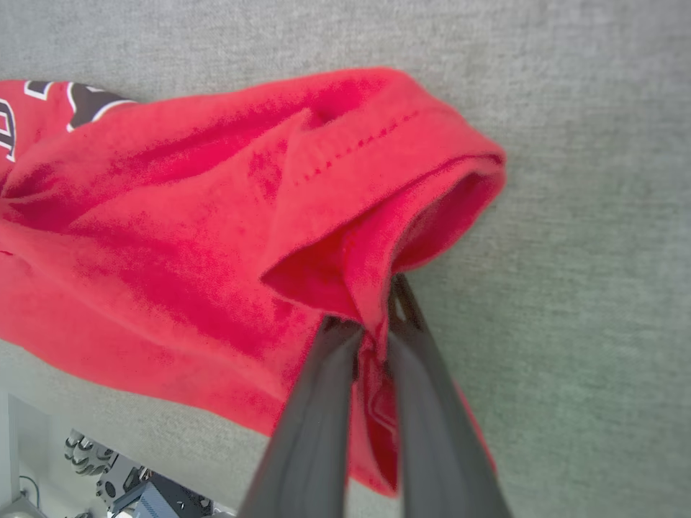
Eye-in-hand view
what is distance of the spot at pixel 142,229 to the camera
5.6 inches
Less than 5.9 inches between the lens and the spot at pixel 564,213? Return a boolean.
true
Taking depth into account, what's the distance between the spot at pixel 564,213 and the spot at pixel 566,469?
3.0 inches
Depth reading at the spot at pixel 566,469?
3.9 inches
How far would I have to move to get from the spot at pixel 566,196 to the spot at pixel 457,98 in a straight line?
1.6 inches
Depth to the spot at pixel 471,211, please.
3.7 inches
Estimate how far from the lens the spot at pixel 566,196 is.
3.5 inches
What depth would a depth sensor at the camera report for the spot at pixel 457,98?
3.8 inches
